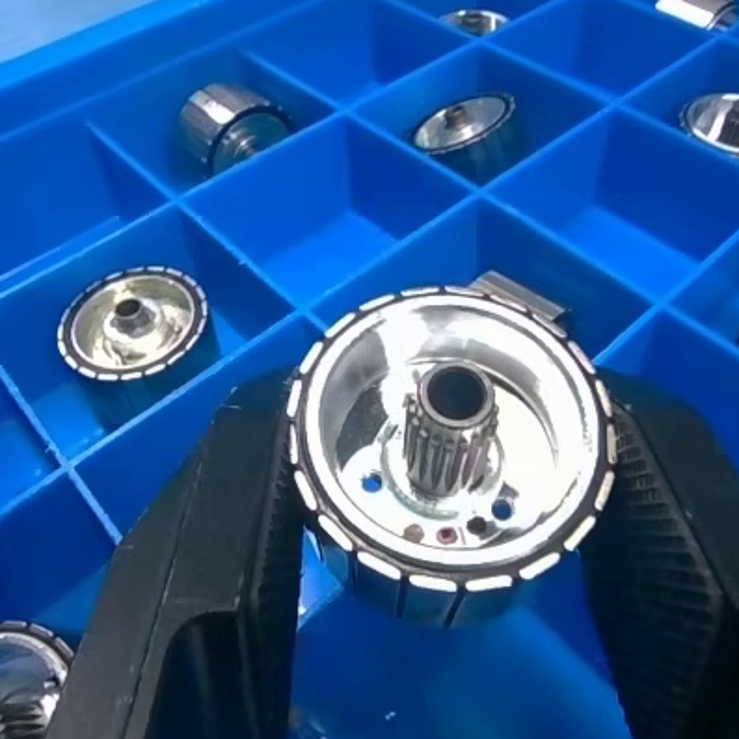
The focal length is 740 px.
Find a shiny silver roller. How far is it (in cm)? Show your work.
Location: (451, 440)
Edge pixels: (339, 322), (549, 569)
Apparent span = √((549 − 339)² + (569 − 322)²) = 324 px
Real span ≈ 3.6 cm
Distance from the camera = focal length × real span / apparent span = 740 × 3.6 / 324 = 8.2 cm
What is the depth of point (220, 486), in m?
0.071
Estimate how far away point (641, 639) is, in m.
0.073
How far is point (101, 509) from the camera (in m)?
0.130
